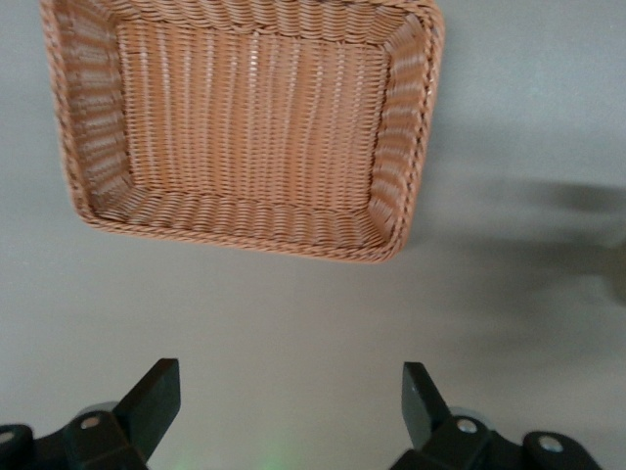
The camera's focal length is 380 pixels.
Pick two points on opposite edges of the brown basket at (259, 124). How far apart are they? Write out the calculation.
Actual size ≈ 34.7 cm
Edges: (60, 131), (428, 131)
Apparent size = 428 - 60 = 368 px
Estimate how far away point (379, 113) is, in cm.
39.4
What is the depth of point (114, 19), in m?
0.368
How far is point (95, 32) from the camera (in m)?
0.360
